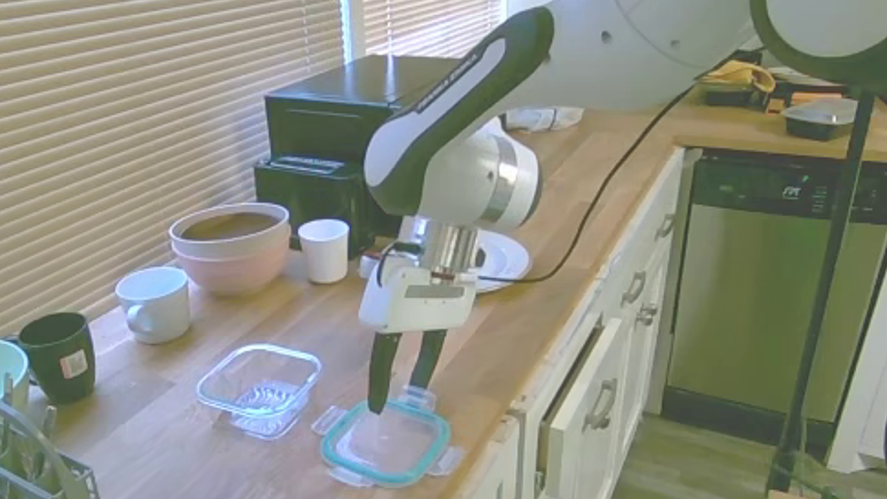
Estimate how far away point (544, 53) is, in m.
0.539
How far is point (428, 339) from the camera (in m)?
0.881
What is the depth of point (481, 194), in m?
0.692
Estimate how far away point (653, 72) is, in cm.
51.1
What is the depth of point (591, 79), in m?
0.533
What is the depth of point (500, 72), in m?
0.559
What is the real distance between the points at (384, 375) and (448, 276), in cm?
13.3
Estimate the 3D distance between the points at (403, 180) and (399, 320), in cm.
17.9
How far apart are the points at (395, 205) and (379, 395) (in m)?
0.239
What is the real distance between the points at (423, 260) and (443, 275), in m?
0.033
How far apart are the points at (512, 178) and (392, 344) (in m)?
0.226
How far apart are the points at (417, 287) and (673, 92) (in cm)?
34.7
